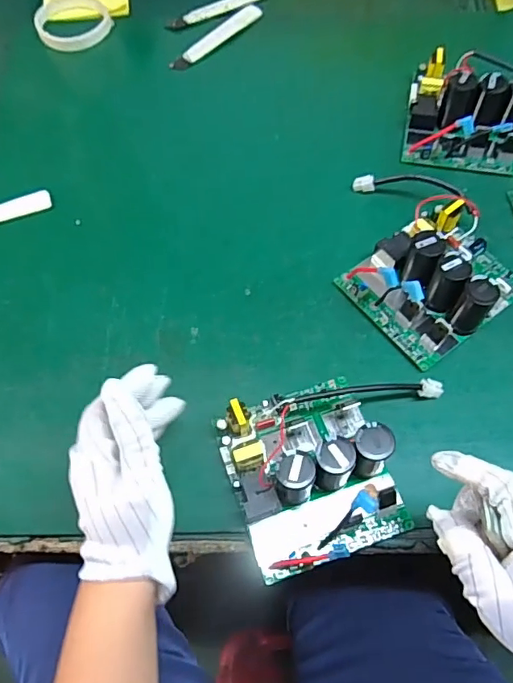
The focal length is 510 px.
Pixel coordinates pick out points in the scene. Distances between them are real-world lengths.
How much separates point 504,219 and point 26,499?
0.512m

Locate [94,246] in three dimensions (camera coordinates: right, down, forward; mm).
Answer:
(-159, -91, 526)

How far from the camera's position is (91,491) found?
30.8 centimetres

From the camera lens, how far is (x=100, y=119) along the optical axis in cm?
61.8

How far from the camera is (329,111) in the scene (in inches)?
24.04

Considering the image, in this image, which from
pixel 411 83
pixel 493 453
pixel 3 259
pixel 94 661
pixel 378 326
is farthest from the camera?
pixel 411 83

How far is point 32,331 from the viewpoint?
0.482 m

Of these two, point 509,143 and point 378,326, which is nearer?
point 378,326

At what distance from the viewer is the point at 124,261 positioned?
517 millimetres

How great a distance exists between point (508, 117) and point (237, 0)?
37.3 centimetres

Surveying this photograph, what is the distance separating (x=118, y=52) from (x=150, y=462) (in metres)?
0.559

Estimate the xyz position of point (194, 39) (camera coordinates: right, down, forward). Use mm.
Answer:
(-74, -363, 670)

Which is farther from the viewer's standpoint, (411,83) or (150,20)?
(150,20)

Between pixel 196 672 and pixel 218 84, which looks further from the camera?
pixel 218 84

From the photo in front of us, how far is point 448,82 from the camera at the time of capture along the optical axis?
55.3 cm

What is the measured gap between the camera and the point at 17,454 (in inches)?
16.79

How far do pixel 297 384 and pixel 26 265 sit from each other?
0.953 ft

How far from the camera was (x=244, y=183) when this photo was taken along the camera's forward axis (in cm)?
57.2

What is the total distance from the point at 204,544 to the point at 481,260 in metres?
0.366

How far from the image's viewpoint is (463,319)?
0.449 meters

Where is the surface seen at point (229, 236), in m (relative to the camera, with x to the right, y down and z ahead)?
(-0.027, -0.103, 0.533)

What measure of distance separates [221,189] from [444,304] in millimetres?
265

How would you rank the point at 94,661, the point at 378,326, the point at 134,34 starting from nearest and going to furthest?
the point at 94,661
the point at 378,326
the point at 134,34
